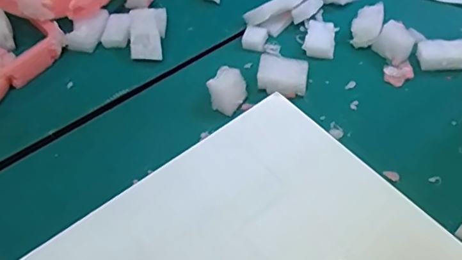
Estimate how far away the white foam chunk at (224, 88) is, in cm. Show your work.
Opposite edges: (226, 65), (226, 115)
Real span ≈ 4.8 cm
Span in pixels = 115 - 65 = 50 px
Focal length ≈ 480 px
Depth = focal length × real span / span in pixels = 480 × 4.8 / 50 = 46.1 cm
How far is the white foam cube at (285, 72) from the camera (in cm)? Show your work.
Opposite edges: (257, 73), (306, 82)
Real span ≈ 5.0 cm
Span in pixels = √((306 - 257)² + (82 - 73)²) = 50 px
Depth = focal length × real span / span in pixels = 480 × 5.0 / 50 = 48.0 cm
